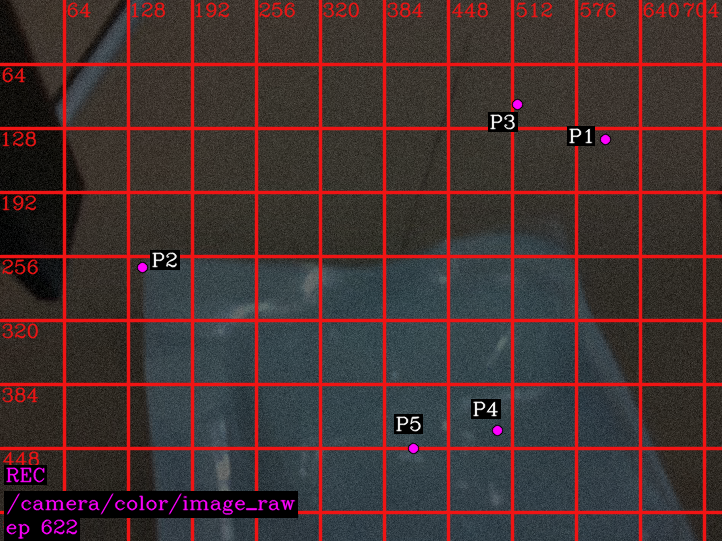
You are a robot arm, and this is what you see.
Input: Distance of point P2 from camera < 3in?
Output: no
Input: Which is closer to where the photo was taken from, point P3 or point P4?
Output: point P4
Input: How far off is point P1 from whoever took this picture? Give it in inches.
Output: 7.5
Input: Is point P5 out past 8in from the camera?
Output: no
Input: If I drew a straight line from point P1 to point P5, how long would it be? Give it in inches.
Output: 3.6
